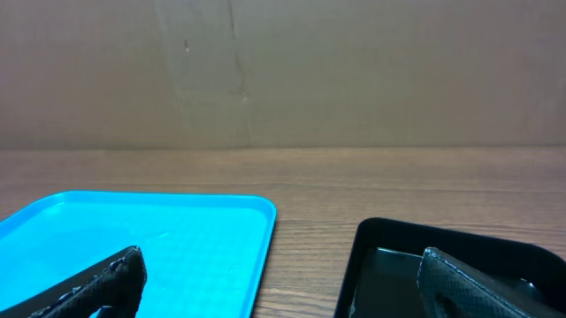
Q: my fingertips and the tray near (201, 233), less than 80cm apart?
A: Yes.
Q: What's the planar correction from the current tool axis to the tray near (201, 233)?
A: Left by 11.0cm / down by 18.6cm.
